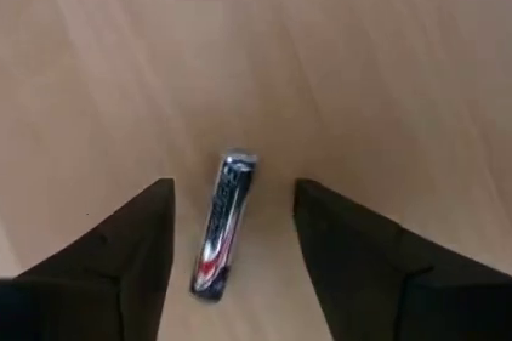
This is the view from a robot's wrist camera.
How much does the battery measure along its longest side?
1.7 inches
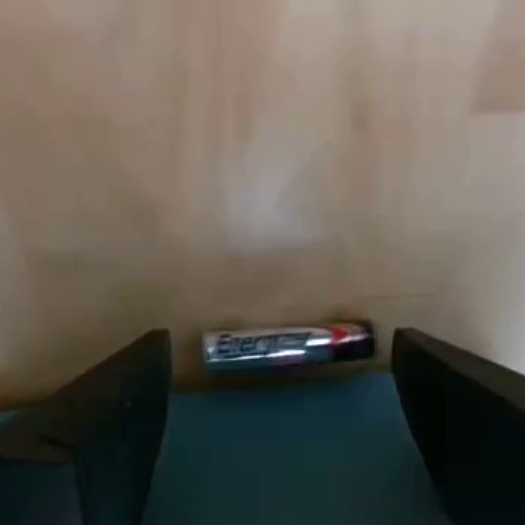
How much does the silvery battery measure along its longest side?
1.8 inches
